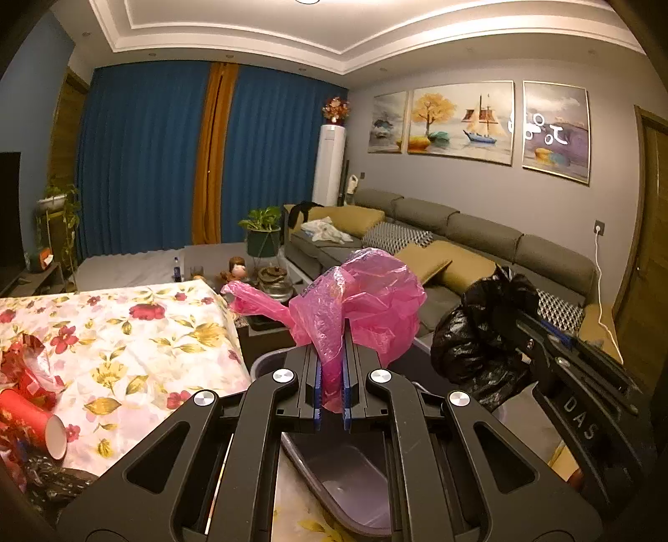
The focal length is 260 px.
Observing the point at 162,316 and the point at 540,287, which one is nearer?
the point at 162,316

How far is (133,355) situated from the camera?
0.888 ft

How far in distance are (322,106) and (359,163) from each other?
1.02 meters

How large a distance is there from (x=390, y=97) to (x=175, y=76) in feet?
8.73

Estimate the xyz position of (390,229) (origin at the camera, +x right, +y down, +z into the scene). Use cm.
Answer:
(52.9, -33.1, 225.7)

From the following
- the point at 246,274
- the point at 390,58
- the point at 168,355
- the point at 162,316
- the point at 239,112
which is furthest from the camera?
the point at 239,112

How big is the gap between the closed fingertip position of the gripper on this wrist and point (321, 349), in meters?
0.04

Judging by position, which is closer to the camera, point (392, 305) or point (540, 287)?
point (392, 305)

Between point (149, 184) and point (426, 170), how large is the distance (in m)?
3.08

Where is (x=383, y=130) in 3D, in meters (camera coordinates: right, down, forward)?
(0.623, -1.630, 2.724)

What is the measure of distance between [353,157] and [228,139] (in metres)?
1.68

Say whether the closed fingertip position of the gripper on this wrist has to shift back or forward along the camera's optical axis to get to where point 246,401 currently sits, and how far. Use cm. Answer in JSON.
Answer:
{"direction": "back", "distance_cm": 6.8}

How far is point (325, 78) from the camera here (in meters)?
2.81

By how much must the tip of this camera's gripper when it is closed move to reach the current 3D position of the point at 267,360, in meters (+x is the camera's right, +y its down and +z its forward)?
(-0.071, 0.070, 0.131)

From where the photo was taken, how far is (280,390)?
6.9 centimetres

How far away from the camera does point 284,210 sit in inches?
116.75

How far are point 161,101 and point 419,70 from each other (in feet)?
9.85

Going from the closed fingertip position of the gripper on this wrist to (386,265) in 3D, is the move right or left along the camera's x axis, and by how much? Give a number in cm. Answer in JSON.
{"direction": "right", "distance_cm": 2.8}

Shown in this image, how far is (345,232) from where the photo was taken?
2.65 meters

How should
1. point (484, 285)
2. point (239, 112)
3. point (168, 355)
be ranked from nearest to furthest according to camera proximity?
1. point (484, 285)
2. point (168, 355)
3. point (239, 112)

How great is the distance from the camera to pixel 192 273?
48.95 inches

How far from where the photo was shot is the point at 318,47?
7.182 feet

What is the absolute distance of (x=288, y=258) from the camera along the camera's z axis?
2.80 m

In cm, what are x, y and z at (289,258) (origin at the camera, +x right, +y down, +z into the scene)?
(-47.9, -7.6, 279.7)

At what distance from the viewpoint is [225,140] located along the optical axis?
2626 millimetres

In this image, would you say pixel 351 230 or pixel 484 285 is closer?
pixel 484 285

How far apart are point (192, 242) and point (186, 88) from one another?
1.96 m
